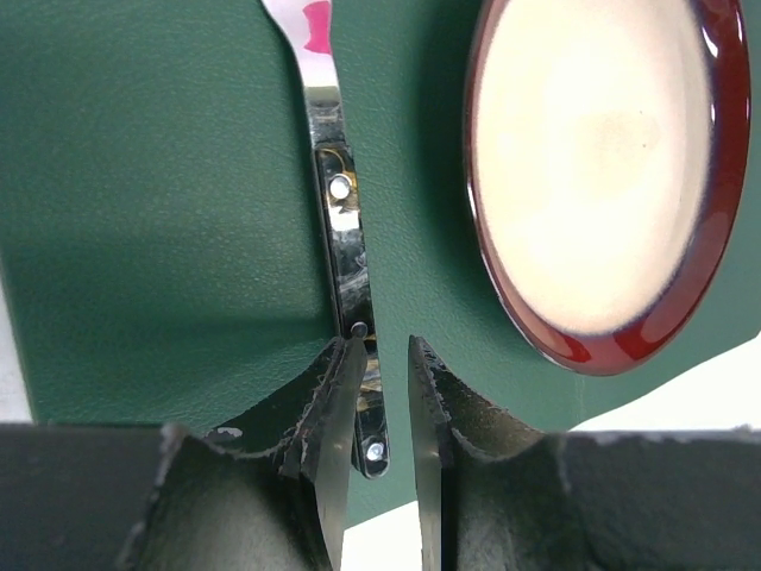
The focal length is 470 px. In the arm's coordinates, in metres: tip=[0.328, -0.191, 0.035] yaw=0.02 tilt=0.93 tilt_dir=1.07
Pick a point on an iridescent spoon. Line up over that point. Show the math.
Iridescent spoon: pixel (302, 20)
Going straight down, the gripper lands at: (367, 341)
Error right in the picture ≈ -0.021 m
Error up in the picture ≈ 0.098 m
Picture right, in the arm's axes = (cos(yaw), sin(yaw)) = (cos(0.02), sin(0.02)) = (1.000, 0.020)
Picture up, in the arm's axes = (-sin(yaw), cos(yaw)) = (-0.020, 1.000)
Move = error right × picture right + error up × picture up = -0.021 × (1.000, 0.020) + 0.098 × (-0.020, 1.000) = (-0.023, 0.098) m
Target = tip + move = (0.328, -0.191) + (-0.023, 0.098) = (0.305, -0.093) m
Distance to move = √((-0.023)² + 0.098²) = 0.101 m
Lined up before the move (within 0.02 m)? 0.101 ≥ 0.02, so no
